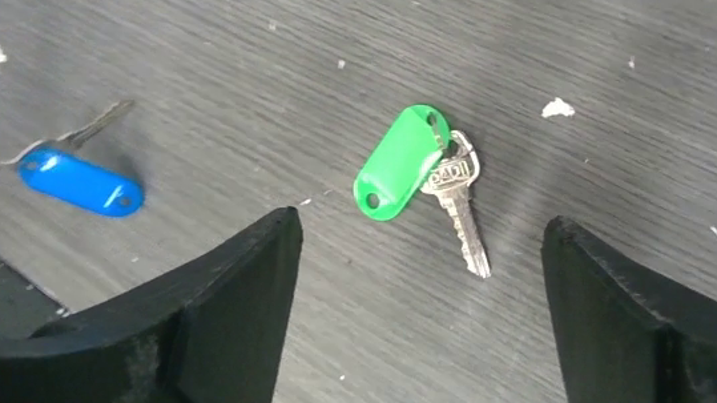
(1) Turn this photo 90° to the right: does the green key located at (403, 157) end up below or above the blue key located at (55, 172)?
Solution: below
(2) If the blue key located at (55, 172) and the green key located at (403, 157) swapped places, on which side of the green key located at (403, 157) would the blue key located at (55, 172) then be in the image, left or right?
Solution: right
